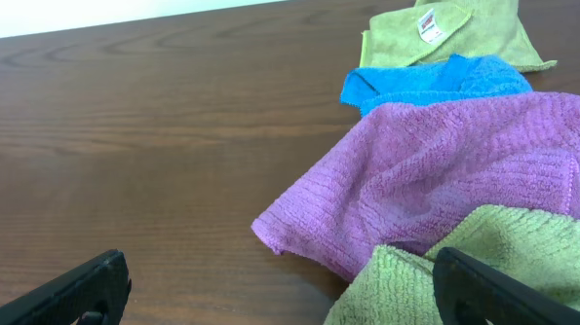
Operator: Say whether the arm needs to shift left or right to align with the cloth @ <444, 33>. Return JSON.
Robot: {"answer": "right"}
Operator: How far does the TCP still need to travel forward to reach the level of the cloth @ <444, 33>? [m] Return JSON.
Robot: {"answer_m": 0.293}
